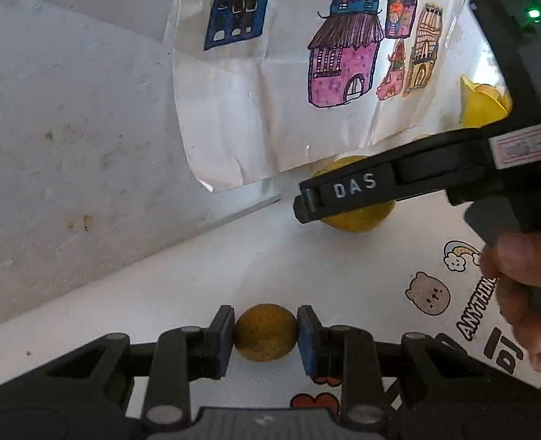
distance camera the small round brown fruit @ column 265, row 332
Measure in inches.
5in
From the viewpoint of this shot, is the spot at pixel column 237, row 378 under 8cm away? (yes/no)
no
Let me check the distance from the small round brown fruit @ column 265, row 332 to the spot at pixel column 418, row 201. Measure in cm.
23cm
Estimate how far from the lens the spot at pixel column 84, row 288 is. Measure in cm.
17cm
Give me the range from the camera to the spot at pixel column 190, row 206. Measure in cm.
20cm
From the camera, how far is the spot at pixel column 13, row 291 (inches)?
5in
